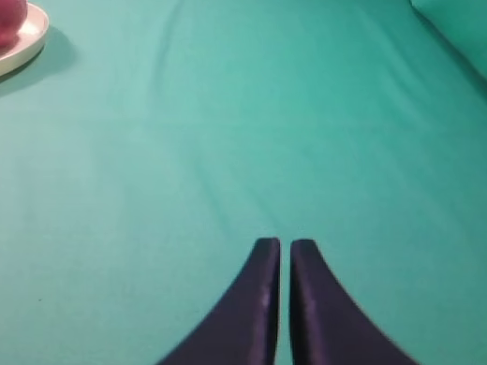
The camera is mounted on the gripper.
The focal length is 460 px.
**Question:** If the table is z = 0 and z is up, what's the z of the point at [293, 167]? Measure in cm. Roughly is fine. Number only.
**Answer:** 0

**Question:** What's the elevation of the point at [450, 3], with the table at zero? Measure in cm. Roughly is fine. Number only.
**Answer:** 4

